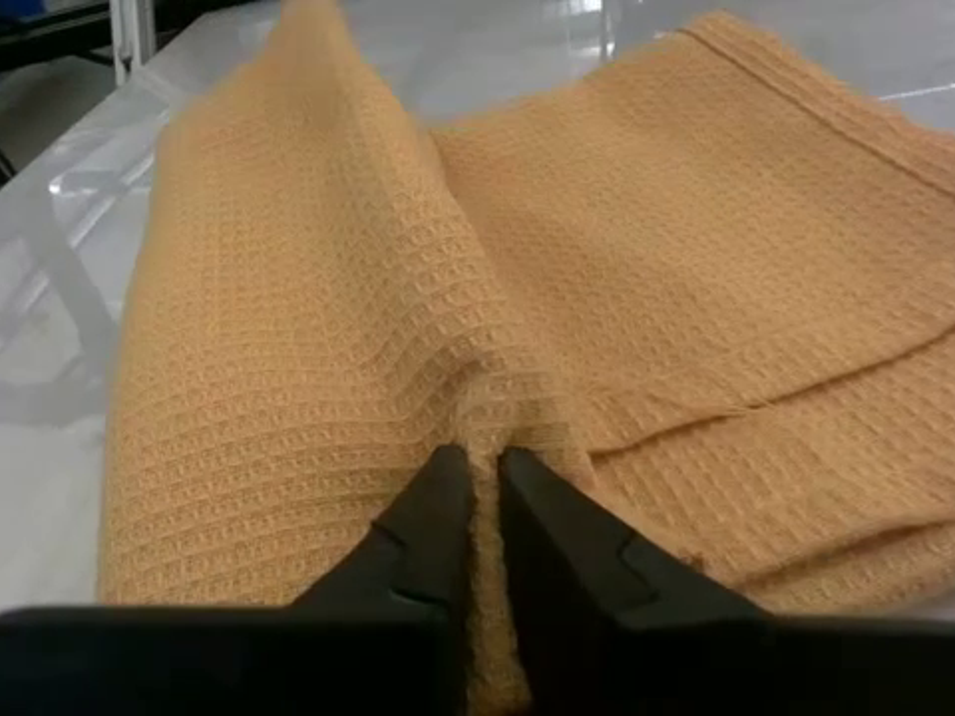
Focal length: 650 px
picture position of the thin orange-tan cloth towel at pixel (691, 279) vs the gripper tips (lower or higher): Higher.
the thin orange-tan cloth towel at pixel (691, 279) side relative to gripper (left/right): Right.
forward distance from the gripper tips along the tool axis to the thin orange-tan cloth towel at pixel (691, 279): 2.0in.
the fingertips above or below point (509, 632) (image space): Above.
